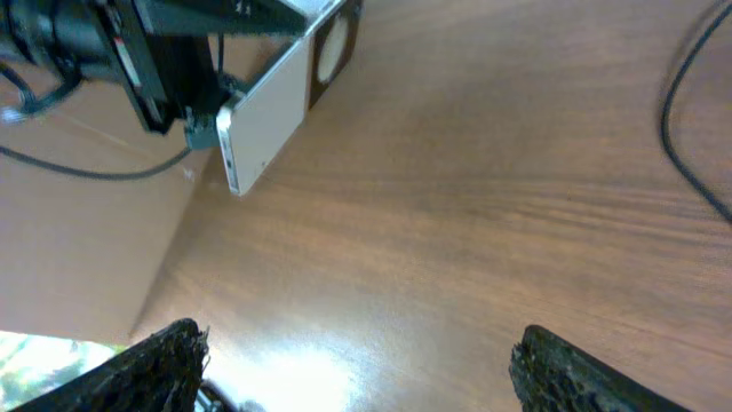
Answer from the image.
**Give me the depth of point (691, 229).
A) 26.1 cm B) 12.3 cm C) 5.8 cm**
A)

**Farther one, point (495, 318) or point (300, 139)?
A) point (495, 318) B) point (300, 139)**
B)

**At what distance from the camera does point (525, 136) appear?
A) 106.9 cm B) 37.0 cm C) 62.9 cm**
B)

